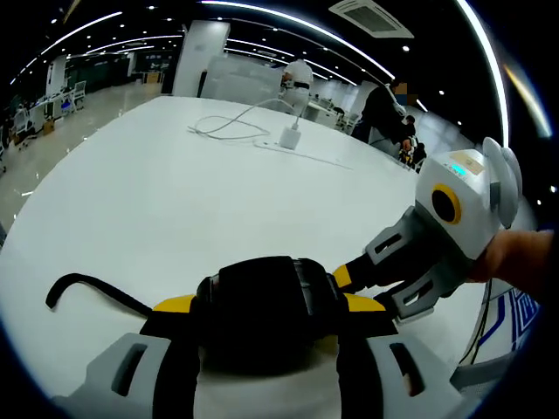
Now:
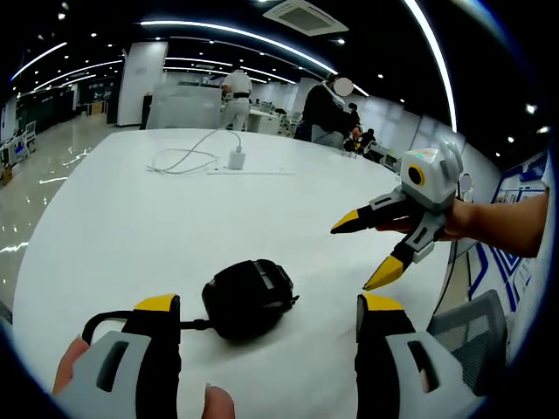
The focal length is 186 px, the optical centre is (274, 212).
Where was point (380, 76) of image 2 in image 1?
[441, 92]
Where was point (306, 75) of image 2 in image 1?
[367, 78]
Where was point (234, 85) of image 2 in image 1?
[295, 74]
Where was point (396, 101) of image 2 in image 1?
[454, 123]
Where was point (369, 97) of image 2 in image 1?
[427, 112]
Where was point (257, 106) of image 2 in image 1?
[316, 101]
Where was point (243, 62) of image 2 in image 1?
[306, 54]
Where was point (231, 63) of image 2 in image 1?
[293, 53]
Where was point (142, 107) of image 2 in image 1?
[199, 82]
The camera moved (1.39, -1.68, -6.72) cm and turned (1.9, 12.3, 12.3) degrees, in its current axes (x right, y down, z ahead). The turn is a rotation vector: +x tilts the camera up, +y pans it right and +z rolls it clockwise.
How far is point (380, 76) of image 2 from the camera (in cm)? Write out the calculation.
Match in image 1: (441, 92)
Lens distortion: too large to triangulate
Depth ≈ 316.2 cm
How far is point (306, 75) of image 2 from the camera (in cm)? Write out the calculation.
Match in image 1: (367, 78)
Lens distortion: too large to triangulate
Depth ≈ 508.7 cm
